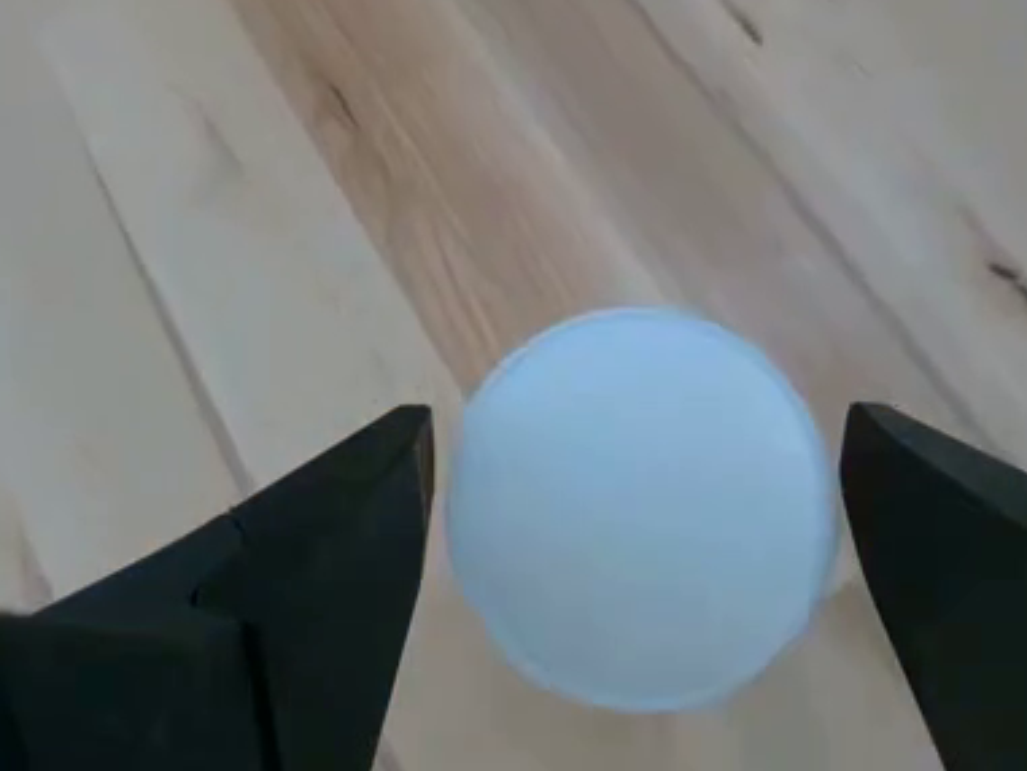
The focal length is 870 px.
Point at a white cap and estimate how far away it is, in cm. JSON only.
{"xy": [642, 494], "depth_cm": 9.7}
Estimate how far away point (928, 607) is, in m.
0.09
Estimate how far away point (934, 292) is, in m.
0.17
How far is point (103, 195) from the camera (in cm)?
19.3
